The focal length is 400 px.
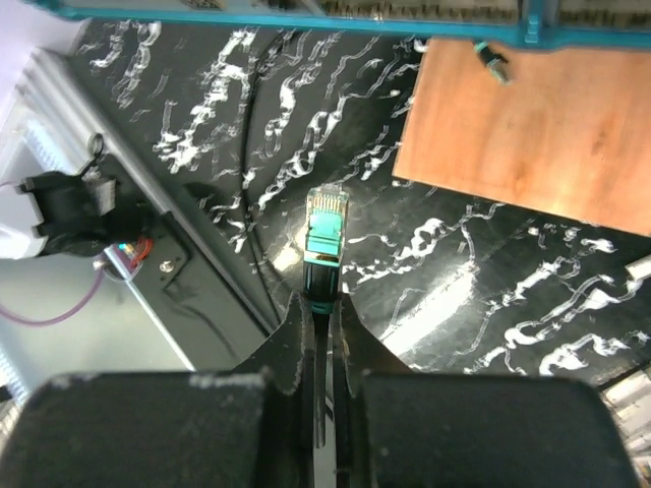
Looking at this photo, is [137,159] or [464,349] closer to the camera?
[464,349]

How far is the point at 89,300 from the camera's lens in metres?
0.61

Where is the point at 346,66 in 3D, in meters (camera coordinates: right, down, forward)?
(0.018, -0.190, 0.414)

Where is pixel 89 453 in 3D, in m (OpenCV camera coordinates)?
(-0.018, 0.016, 0.030)

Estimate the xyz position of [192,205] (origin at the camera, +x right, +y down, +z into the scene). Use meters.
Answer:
(-0.176, -0.055, 0.512)

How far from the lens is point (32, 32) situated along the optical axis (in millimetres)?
568

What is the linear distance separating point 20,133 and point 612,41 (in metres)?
0.78

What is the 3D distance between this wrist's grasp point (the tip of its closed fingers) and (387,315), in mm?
288

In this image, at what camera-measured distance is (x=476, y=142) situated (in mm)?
362

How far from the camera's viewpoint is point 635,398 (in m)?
0.34

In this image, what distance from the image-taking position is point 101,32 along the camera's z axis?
0.54 meters

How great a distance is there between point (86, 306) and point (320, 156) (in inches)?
17.58

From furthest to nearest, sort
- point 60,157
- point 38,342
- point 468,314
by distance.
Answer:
point 38,342, point 60,157, point 468,314

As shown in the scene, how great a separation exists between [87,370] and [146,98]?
43.0 cm

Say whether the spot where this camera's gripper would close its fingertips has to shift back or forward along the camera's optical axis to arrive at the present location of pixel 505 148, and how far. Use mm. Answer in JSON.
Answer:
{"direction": "forward", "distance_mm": 204}

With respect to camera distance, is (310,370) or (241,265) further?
(241,265)

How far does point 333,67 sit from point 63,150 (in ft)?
1.45

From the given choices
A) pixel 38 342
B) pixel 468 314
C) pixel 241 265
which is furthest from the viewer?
pixel 38 342

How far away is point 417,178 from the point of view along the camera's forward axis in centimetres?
38.5

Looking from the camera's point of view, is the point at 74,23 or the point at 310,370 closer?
the point at 310,370

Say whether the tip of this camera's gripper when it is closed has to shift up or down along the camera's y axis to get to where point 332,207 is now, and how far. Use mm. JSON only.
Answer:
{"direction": "up", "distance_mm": 32}

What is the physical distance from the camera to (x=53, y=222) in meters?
0.40

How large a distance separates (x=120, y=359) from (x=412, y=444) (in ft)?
2.17

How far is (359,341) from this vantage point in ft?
0.31

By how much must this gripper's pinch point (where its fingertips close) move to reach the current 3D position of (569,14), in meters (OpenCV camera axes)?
(0.060, -0.076, -0.054)

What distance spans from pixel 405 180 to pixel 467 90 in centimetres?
9.9

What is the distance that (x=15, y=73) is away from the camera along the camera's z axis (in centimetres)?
59.9
